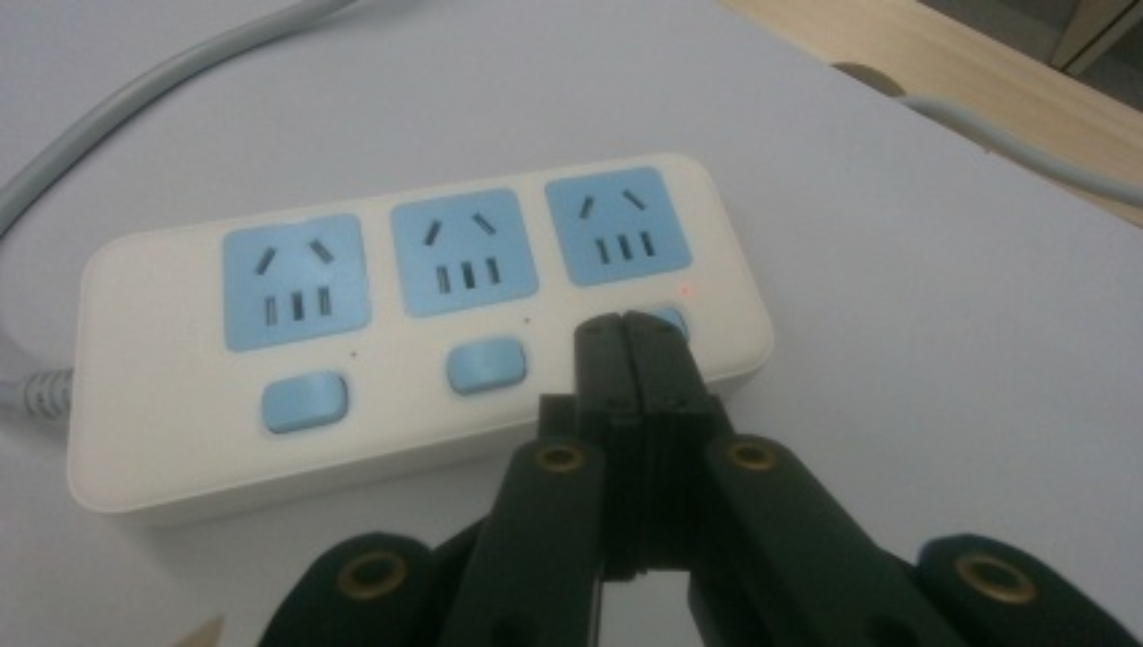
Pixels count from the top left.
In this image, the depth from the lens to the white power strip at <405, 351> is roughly 14.1 centimetres.
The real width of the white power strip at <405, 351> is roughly 7.1 centimetres.
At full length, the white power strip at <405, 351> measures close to 16.6 centimetres.
